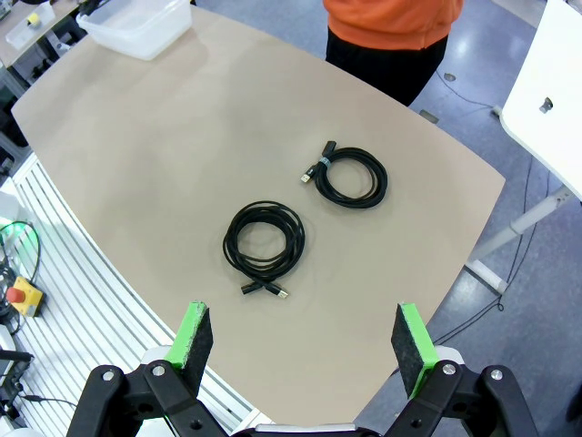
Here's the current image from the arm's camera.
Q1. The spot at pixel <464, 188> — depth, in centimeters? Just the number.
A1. 55.0

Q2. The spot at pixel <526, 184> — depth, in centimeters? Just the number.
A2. 152.3

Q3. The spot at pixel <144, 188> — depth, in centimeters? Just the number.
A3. 57.4

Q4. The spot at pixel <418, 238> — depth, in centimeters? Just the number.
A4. 52.2

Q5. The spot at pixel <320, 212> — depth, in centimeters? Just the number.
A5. 54.4

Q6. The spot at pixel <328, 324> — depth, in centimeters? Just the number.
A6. 48.3

